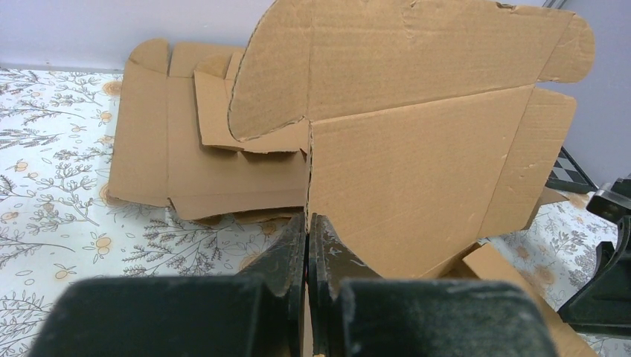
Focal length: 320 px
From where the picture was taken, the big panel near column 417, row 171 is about 21.8 centimeters away.
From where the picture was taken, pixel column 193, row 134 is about 44.1 centimeters away.
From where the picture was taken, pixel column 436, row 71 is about 18.5 centimeters away.
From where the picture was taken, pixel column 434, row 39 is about 17.1 centimeters away.
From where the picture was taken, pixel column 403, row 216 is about 23.3 centimeters away.
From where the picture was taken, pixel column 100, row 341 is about 2.9 centimeters away.
